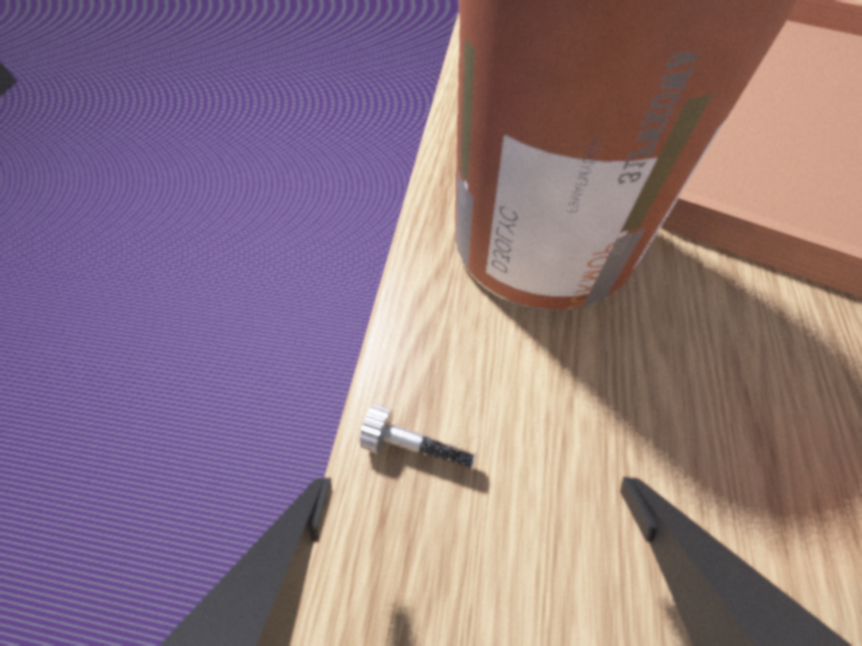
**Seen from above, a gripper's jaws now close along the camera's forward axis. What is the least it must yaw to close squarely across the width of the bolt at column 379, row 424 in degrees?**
19°

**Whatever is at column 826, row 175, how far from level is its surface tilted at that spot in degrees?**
0°

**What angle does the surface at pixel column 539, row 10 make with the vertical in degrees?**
0°

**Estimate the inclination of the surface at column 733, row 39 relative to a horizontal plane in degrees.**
90°

